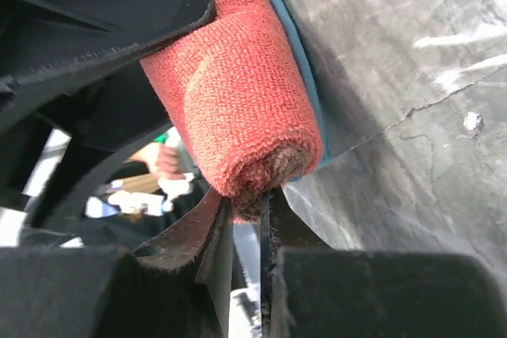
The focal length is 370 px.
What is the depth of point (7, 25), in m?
0.135
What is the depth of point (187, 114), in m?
0.129
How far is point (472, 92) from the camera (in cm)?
7.6
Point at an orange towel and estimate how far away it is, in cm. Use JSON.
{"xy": [227, 81], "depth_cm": 12.0}
